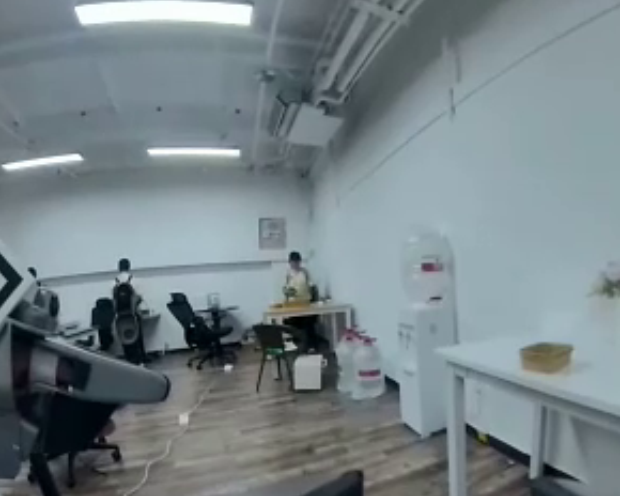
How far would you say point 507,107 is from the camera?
57.08 inches

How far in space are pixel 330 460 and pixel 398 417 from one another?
0.689 metres

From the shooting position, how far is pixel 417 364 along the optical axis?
175.9cm

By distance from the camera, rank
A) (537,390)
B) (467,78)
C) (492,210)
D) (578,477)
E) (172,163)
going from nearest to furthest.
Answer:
(537,390), (578,477), (492,210), (467,78), (172,163)

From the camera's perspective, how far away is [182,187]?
17.825 feet

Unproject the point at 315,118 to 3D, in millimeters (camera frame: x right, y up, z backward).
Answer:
(1, 1415, -3705)

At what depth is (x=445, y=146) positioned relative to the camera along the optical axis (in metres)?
2.012

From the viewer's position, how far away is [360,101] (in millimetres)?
3737

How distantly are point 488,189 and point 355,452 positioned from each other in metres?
1.717

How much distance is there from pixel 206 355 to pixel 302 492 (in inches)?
189.44

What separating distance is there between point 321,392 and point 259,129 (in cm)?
322.0

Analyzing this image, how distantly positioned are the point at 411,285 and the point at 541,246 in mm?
898

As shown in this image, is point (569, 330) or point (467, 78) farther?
point (467, 78)

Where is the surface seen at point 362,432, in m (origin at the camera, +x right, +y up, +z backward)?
(0.271, -1.211, -1.927)

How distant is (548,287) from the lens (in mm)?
1131

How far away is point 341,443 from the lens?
1.821m

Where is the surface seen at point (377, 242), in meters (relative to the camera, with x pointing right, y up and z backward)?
(0.621, 0.061, -3.088)

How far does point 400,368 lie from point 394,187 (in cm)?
153.9

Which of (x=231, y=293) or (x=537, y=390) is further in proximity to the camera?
(x=231, y=293)

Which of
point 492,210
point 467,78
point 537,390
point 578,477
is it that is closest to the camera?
point 537,390

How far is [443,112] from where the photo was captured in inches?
80.92

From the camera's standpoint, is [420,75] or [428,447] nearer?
[428,447]

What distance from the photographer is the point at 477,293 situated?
1625mm
